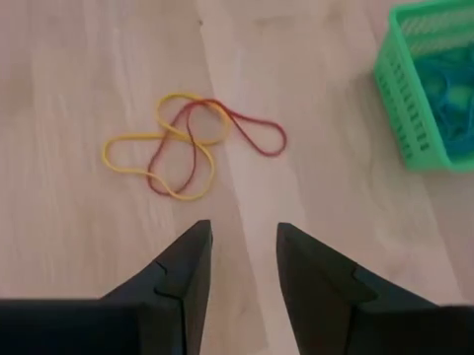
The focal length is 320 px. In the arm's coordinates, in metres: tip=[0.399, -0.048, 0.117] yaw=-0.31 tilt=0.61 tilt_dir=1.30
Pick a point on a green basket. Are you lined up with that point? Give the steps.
Green basket: at (435, 26)
Where the gripper would land, going straight down: (237, 248)
Error right in the picture ~ 0.143 m
Error up in the picture ~ 0.152 m
Picture right, in the arm's axes = (cos(yaw), sin(yaw)) = (cos(-0.31), sin(-0.31)) = (0.952, -0.305)
Picture up, in the arm's axes = (-sin(yaw), cos(yaw)) = (0.305, 0.952)
Move = error right * picture right + error up * picture up = 0.143 * (0.952, -0.305) + 0.152 * (0.305, 0.952) = (0.182, 0.101) m
Goal = tip + move = (0.399, -0.048) + (0.182, 0.101) = (0.581, 0.053) m
Length of the move = sqrt(0.182**2 + 0.101**2) = 0.208 m
Lined up (within 0.02 m)? 0.208 >= 0.02, so no
